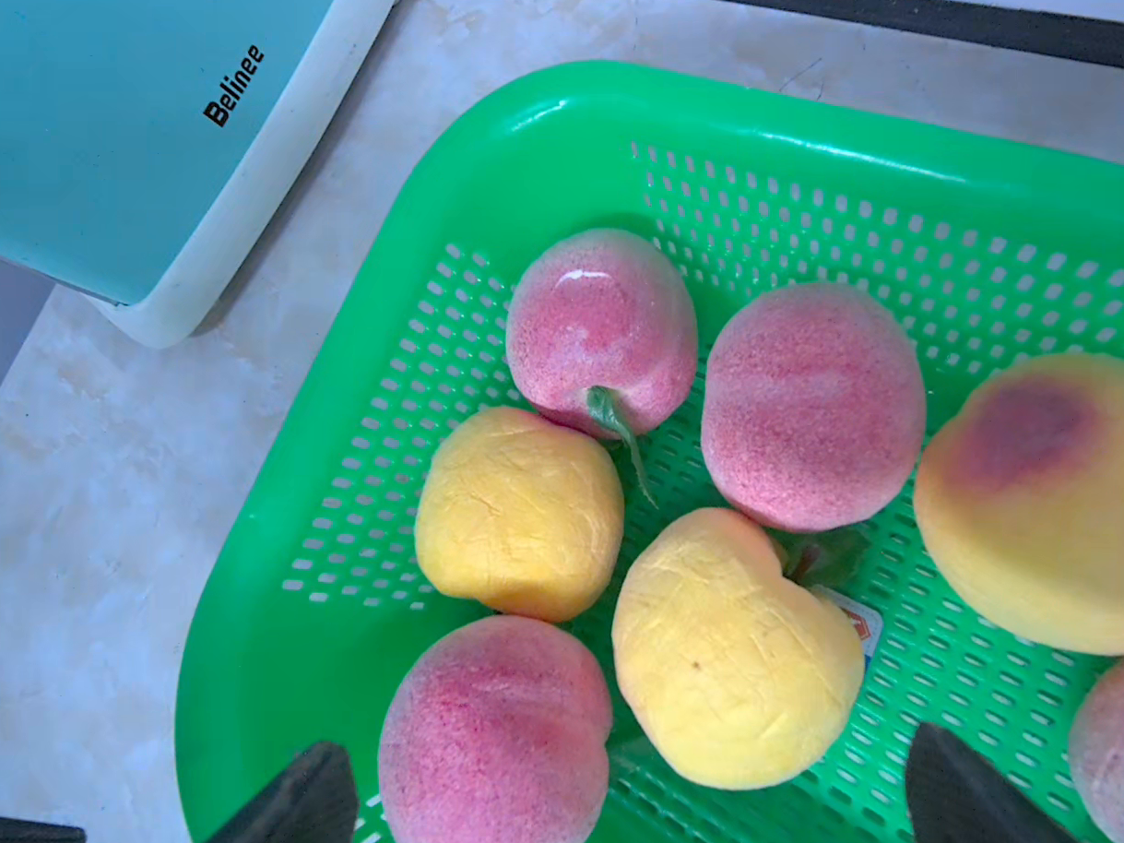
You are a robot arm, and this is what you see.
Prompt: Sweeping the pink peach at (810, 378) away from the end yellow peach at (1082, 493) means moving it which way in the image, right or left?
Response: left

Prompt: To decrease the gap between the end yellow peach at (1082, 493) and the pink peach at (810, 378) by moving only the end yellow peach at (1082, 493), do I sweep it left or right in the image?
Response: left

